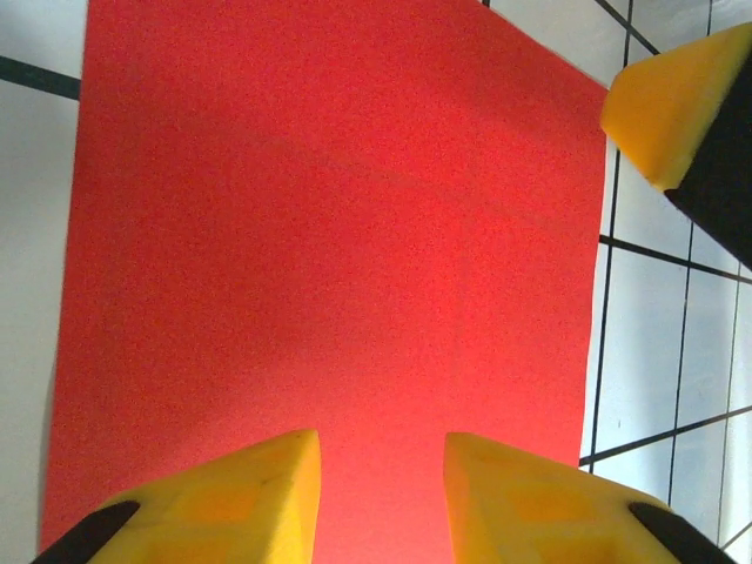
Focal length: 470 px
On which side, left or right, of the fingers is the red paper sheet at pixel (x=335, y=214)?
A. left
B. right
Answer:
A
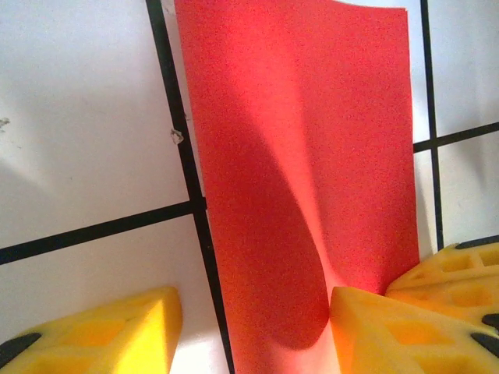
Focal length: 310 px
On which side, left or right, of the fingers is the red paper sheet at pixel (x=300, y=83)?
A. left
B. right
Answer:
B
